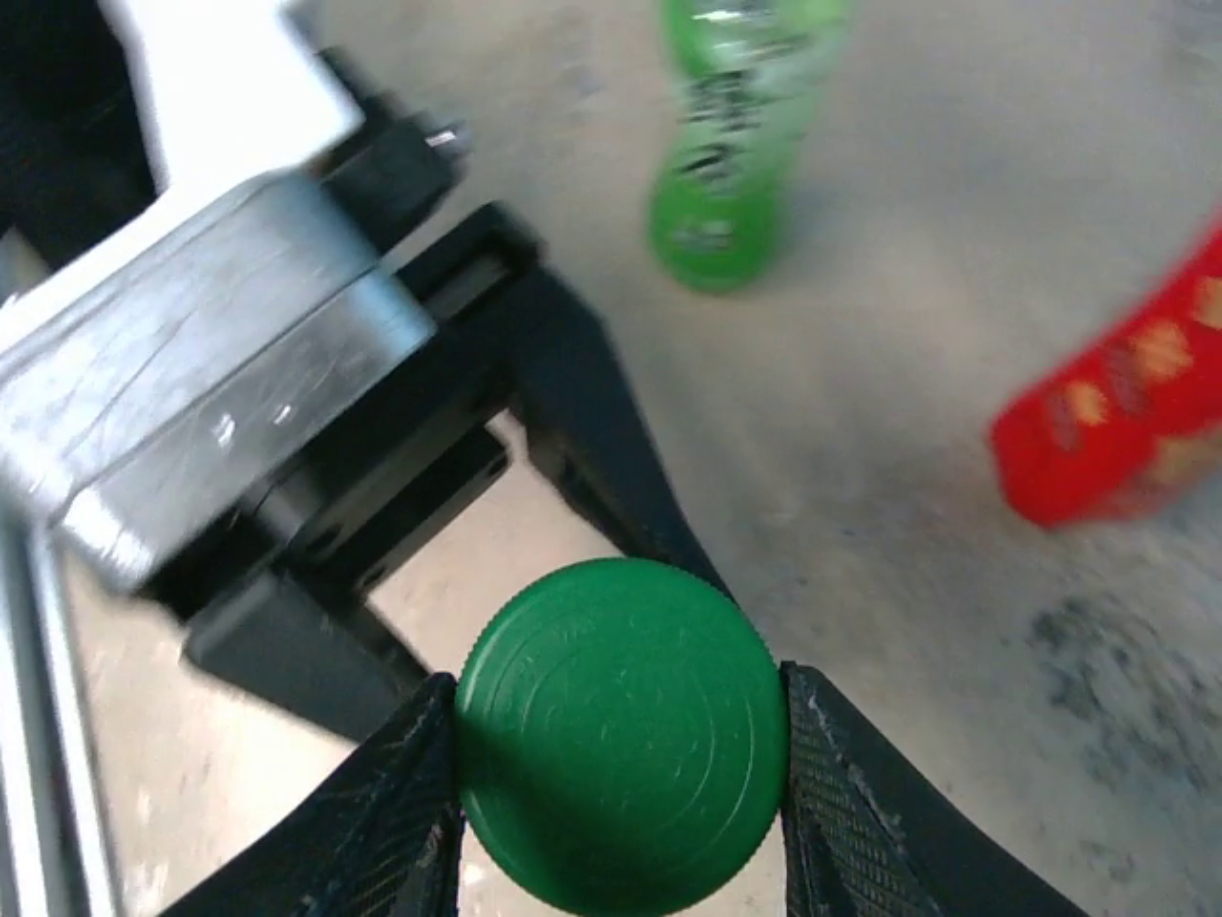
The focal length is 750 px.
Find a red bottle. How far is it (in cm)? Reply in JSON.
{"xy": [1125, 430], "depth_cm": 25.5}
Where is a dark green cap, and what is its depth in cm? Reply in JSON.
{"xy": [621, 755], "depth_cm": 8.1}
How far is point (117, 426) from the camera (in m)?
0.069
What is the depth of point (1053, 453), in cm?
29.3
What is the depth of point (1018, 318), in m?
0.369
